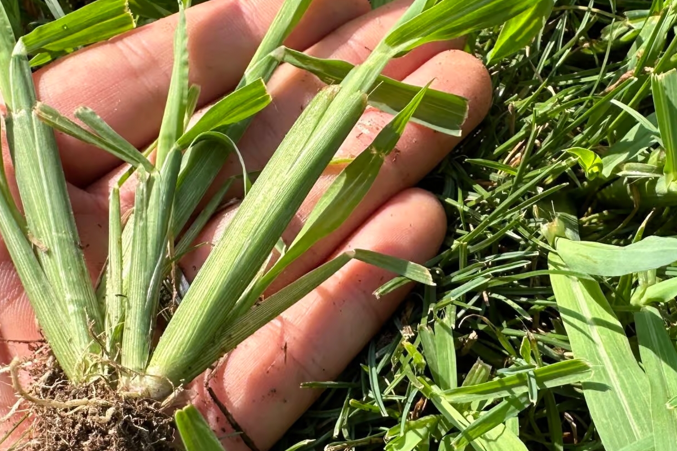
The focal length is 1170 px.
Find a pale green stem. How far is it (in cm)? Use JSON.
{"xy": [261, 226], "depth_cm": 20.7}
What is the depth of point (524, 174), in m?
0.23
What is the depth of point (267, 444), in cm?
22.5
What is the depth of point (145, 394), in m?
0.21
